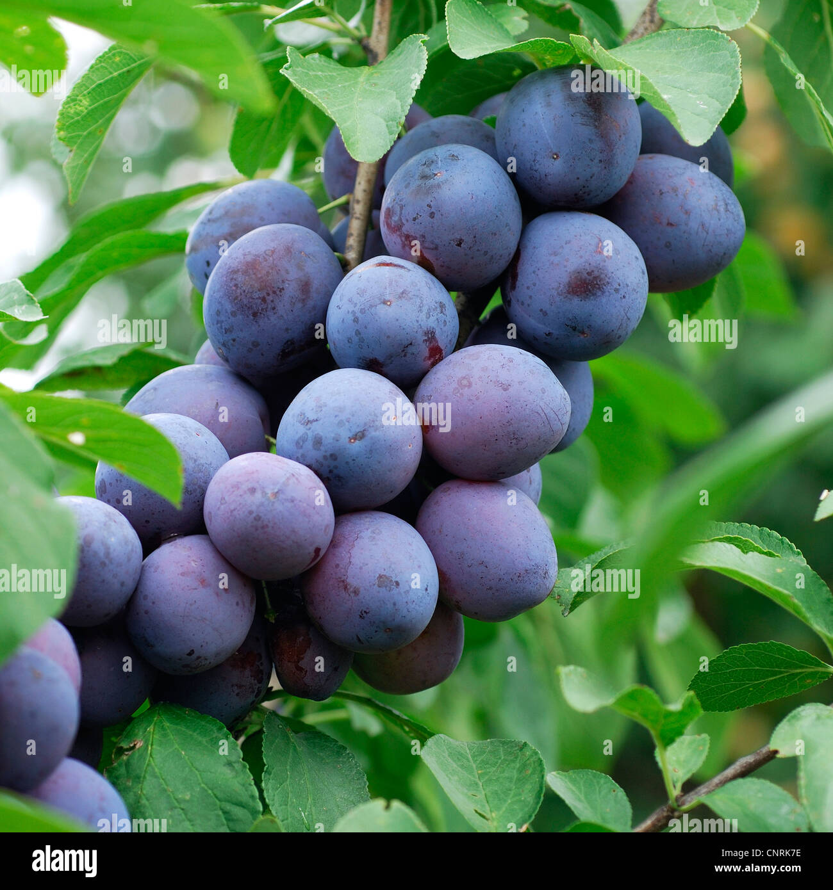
check: width of the blue-purple plum seen at <492, 411> < 5 cm? Return a boolean. True
Let me know the depth of the green leaf seen at <677, 75>. It's roughly 35 cm from the lens.
